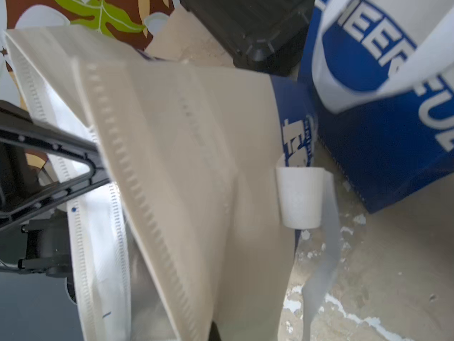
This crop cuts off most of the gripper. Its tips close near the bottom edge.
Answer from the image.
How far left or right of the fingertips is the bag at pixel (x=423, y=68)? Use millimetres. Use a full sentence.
To line the gripper up with the bag at pixel (x=423, y=68), it needs to move 151 millimetres right.
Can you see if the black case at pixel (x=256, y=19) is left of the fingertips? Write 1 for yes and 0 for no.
0
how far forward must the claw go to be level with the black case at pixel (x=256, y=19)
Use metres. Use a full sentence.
Along where the gripper points, the separation between its tips and the black case at pixel (x=256, y=19) is 0.404 metres.
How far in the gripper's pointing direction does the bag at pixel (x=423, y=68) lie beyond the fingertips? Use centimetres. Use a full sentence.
Measured along the approach axis, the fingertips are short of the bag at pixel (x=423, y=68) by 12.2 centimetres.
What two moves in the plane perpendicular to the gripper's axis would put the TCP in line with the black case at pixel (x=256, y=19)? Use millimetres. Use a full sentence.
In the gripper frame, pointing the fingers straight at the black case at pixel (x=256, y=19) calls for a shift of 88 millimetres right and 157 millimetres up.
